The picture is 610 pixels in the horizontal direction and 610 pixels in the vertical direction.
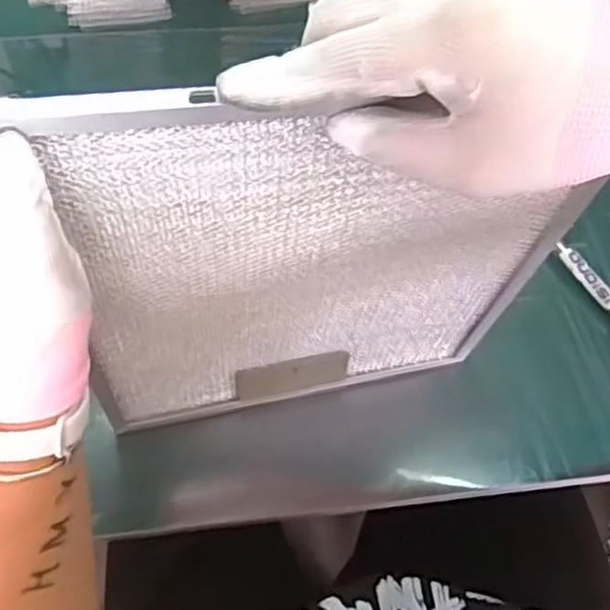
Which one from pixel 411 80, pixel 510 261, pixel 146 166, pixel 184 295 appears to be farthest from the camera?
pixel 510 261

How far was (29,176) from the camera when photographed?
26.1cm

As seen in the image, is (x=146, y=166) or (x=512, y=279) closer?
(x=146, y=166)

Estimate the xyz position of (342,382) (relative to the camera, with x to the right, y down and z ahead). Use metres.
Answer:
(0.029, 0.060, 0.580)

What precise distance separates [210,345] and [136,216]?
163mm

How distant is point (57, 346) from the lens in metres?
0.296

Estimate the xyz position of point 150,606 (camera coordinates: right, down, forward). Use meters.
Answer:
(-0.145, 0.277, 0.689)

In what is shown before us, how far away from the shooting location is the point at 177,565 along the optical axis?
691mm

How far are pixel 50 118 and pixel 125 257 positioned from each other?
0.336 feet

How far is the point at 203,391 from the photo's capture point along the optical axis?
533 millimetres

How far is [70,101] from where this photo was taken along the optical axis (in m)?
0.259

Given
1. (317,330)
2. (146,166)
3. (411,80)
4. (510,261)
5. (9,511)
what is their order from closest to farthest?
(411,80) < (146,166) < (9,511) < (510,261) < (317,330)

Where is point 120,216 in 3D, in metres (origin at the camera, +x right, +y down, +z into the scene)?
(-0.084, -0.041, 0.319)

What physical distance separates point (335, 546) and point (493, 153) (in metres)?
1.088

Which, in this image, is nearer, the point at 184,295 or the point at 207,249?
the point at 207,249

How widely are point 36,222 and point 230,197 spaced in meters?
0.088

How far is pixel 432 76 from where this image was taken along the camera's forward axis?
0.749ft

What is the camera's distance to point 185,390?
1.717 feet

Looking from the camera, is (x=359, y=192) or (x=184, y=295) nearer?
(x=359, y=192)

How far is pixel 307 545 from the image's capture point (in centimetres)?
120.4

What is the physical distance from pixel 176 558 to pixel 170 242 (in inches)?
17.40

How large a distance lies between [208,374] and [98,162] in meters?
0.252

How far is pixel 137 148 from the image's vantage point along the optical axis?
282 mm
